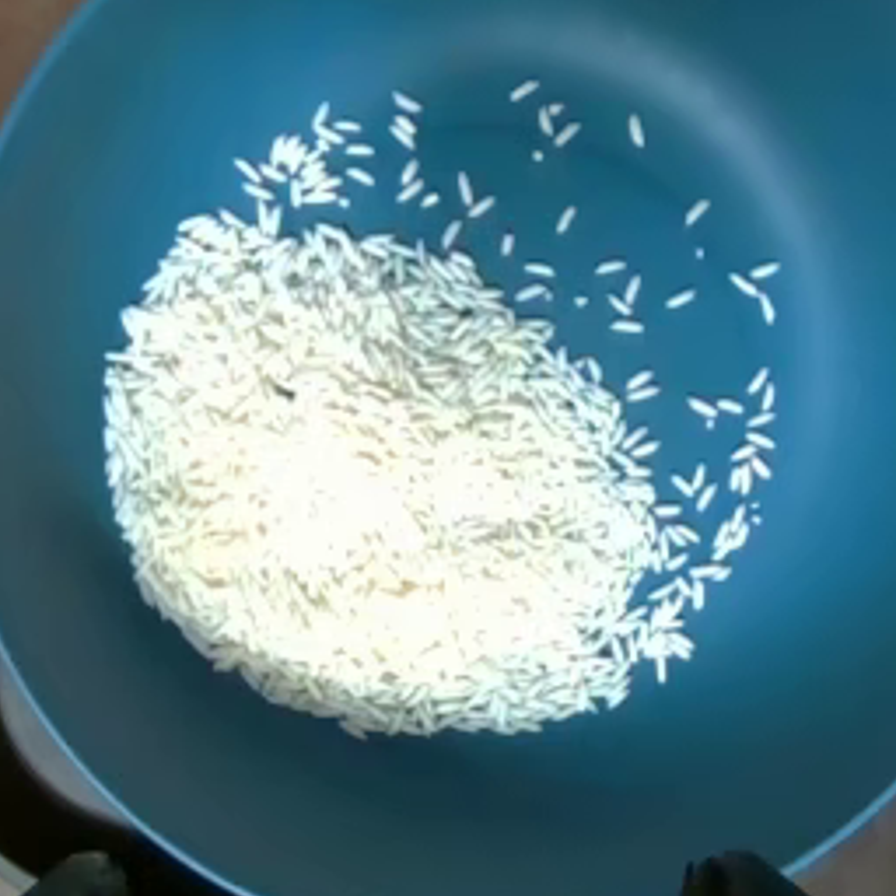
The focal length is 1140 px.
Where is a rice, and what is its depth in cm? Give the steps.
Position in the image: (372, 491)
Opposite edges: (131, 308), (688, 638)
Apparent size = √((688 - 131)² + (638 - 308)²) = 647 px
Physical size ≈ 13.8 cm
Depth = focal length × physical size / apparent size = 1140 × 13.8 / 647 = 24.3 cm
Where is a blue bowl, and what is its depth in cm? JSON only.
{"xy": [862, 295], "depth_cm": 23.3}
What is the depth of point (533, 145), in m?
0.23
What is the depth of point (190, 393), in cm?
23.1
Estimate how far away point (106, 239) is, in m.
0.21
